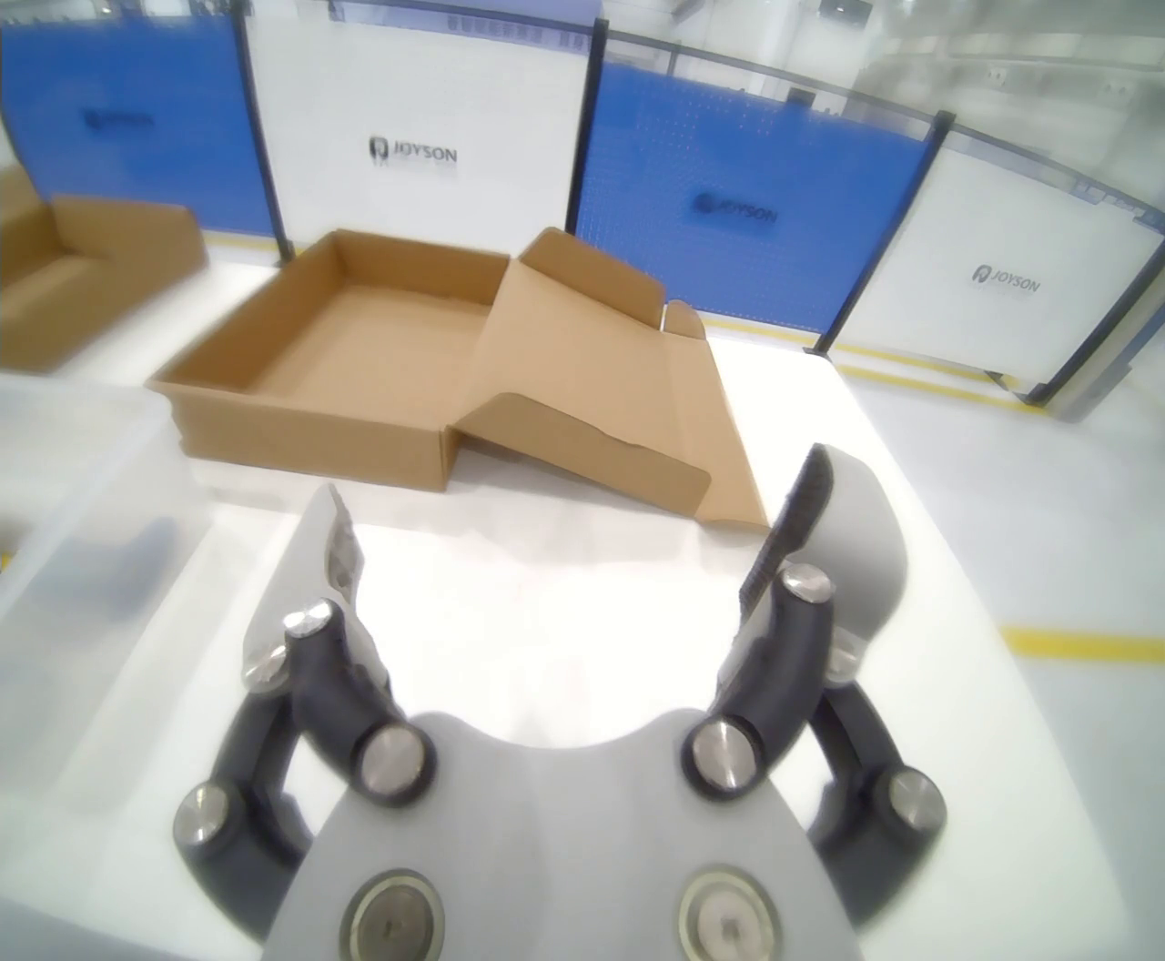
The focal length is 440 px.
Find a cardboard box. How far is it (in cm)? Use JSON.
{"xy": [374, 351], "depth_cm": 45.6}
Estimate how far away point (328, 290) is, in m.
0.503
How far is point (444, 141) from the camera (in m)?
1.932
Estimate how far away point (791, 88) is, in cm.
170.5
